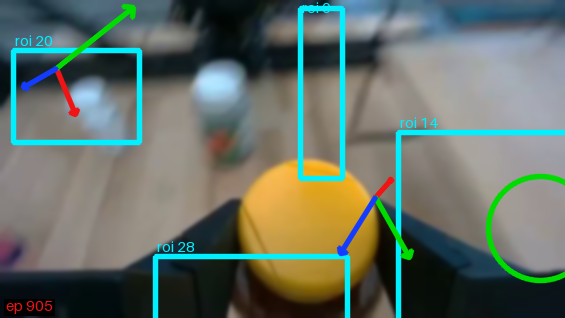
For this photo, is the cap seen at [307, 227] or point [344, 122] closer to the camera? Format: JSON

{"value": "cap seen at [307, 227]"}

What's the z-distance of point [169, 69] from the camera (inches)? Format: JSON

{"value_in": 19.8}

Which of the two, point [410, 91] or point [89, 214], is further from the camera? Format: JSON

{"value": "point [410, 91]"}

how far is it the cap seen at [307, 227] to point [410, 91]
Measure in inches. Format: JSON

{"value_in": 19.1}

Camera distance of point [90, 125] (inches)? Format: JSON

{"value_in": 13.6}

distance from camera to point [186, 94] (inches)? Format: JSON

{"value_in": 19.2}

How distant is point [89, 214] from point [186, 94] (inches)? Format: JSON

{"value_in": 9.5}

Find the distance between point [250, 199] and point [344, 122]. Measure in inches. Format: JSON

{"value_in": 14.9}

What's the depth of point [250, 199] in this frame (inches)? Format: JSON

{"value_in": 3.7}

